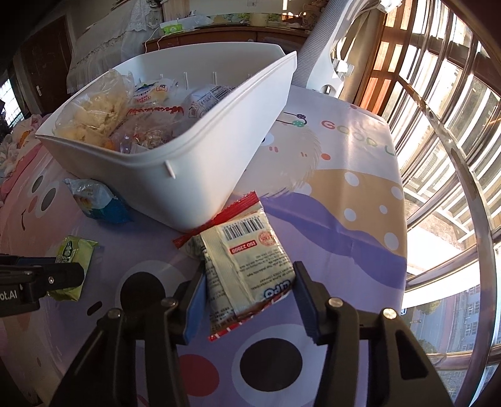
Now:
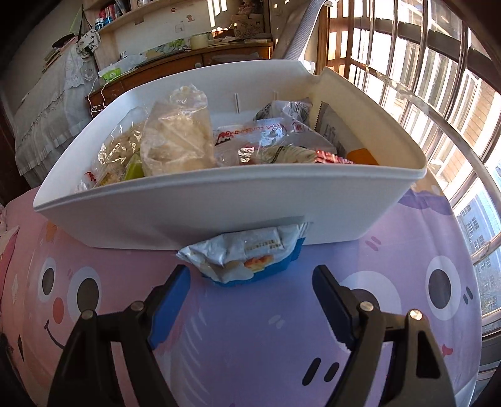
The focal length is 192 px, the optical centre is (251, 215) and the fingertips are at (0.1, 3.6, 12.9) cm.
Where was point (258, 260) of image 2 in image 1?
[85, 200]
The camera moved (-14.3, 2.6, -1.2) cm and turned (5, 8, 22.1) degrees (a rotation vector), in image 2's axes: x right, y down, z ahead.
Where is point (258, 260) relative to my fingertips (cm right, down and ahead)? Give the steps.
Match in image 1: (85, 200)
Lens distortion: too large to triangulate
Depth ≈ 10.1 cm
Right of the camera = (x - centre x) * depth / focal length = (258 - 251) * 10.1 / 192 = 0.4 cm
Down from the camera = (y - centre y) * depth / focal length = (260 - 215) * 10.1 / 192 = 2.4 cm
Offset = (right, down, depth) - fingertips = (0.4, 2.4, 10.1) - (0.1, 3.6, 12.9) = (0.3, -1.2, -2.8) cm
Between the fingers? no
